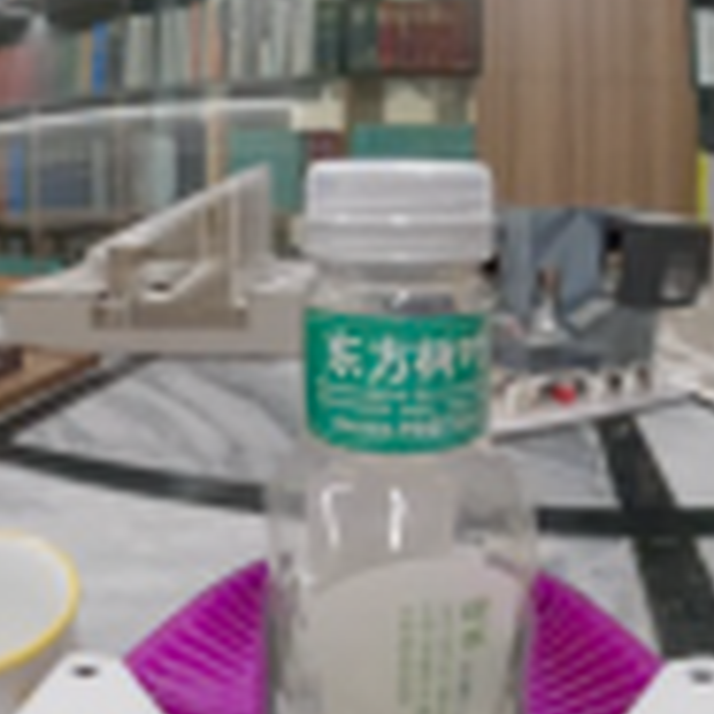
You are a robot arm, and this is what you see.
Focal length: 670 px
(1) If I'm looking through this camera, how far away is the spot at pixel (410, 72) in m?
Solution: The estimated depth of the spot at pixel (410, 72) from the camera is 2.15m.
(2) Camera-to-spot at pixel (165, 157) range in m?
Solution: The spot at pixel (165, 157) appears at a camera distance of 2.41m.
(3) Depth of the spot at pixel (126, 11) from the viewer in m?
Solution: By my estimate, the spot at pixel (126, 11) is 2.32m from the camera.
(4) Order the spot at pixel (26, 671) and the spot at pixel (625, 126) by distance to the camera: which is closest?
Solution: When the spot at pixel (26, 671) and the spot at pixel (625, 126) are compared by distance to the camera, the closer is the spot at pixel (26, 671).
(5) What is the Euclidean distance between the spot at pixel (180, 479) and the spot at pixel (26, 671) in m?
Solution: Taking depth into account, the spot at pixel (180, 479) and the spot at pixel (26, 671) are 0.34m apart.
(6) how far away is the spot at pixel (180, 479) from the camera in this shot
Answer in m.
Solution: The picture puts the spot at pixel (180, 479) at a depth of 0.53m.
